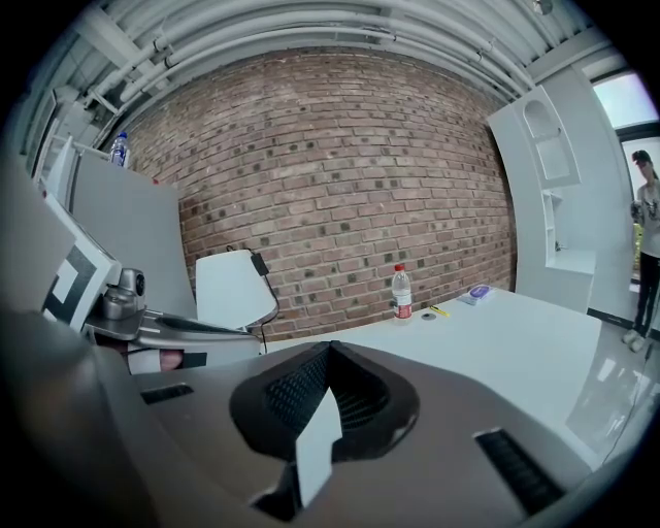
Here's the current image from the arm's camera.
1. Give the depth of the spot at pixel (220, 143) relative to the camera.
The spot at pixel (220, 143) sits about 563 mm away.
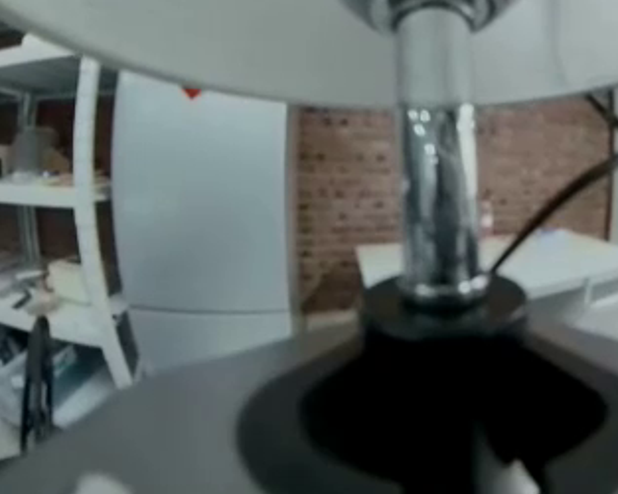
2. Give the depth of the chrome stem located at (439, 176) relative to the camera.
The chrome stem located at (439, 176) sits about 64 mm away.
